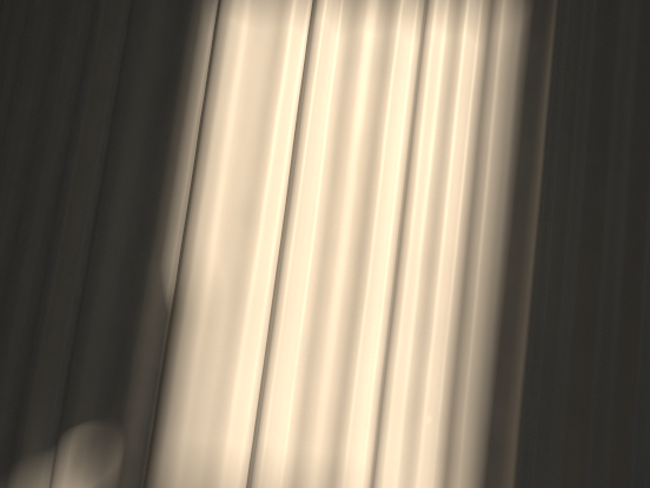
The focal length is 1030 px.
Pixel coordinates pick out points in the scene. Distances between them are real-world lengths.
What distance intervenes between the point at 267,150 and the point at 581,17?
1.93 metres

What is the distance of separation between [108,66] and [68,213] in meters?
0.95

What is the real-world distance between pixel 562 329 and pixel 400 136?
57.1 inches

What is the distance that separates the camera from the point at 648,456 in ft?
16.9

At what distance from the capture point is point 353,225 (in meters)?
5.83

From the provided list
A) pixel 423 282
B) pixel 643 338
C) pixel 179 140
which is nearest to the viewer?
pixel 643 338

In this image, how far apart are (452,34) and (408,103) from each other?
1.52 feet

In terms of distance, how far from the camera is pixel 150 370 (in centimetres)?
588

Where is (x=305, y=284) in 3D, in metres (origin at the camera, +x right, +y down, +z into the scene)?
(-0.11, 0.23, 5.83)

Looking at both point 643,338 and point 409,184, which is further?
point 409,184

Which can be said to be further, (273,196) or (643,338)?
(273,196)

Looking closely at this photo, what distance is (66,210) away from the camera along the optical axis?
6.15 metres

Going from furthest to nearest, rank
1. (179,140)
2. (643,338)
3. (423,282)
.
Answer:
(179,140) → (423,282) → (643,338)

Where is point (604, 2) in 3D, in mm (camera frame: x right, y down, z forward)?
(1583, -1359, 5863)

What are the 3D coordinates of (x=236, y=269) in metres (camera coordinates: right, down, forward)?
(-0.50, 0.15, 5.90)

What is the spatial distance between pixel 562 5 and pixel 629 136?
84 cm

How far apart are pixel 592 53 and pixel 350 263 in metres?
1.80

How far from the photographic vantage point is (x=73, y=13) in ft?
21.4

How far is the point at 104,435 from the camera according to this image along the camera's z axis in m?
5.80

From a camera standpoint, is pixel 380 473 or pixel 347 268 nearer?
pixel 380 473

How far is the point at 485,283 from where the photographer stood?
5.55 metres

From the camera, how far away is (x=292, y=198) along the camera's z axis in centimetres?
586

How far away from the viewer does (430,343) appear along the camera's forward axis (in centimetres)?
553
